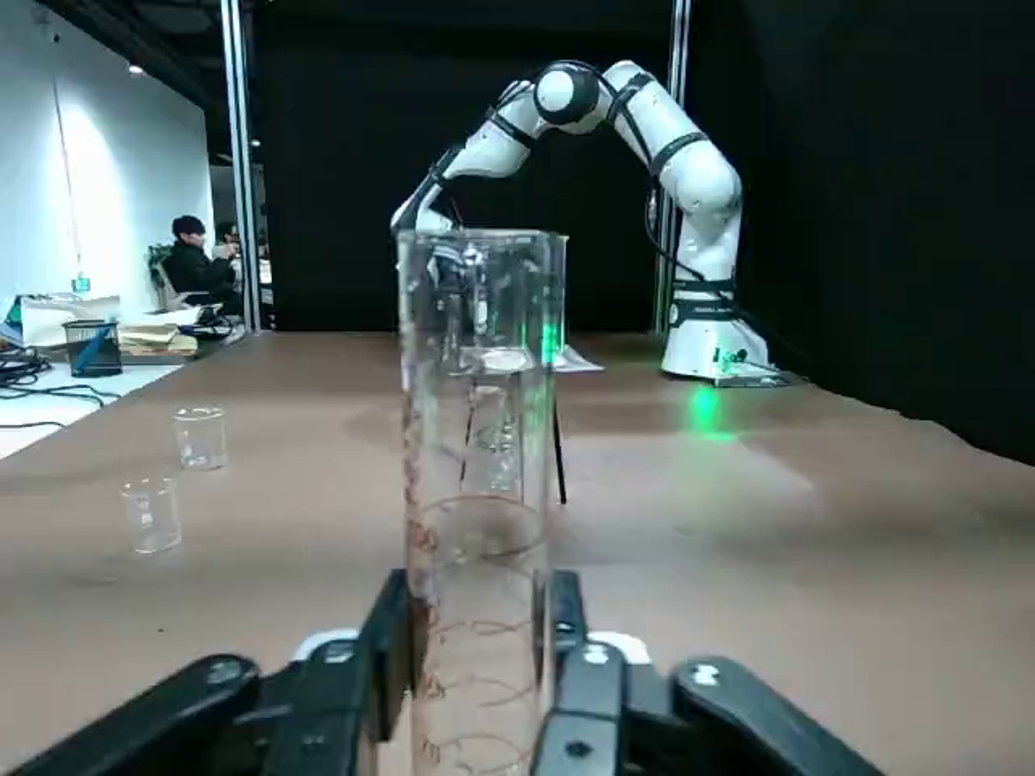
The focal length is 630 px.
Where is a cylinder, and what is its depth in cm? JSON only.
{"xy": [479, 290], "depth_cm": 11.9}
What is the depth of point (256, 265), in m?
1.677
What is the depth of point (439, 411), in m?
0.125
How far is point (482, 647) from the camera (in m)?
0.133
